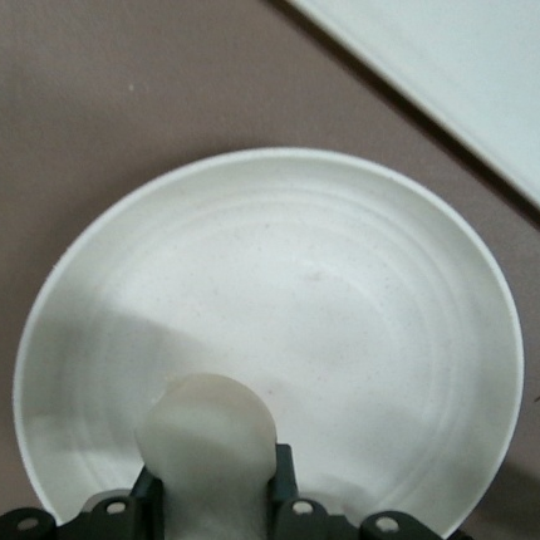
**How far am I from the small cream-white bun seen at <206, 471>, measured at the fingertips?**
3.5 cm

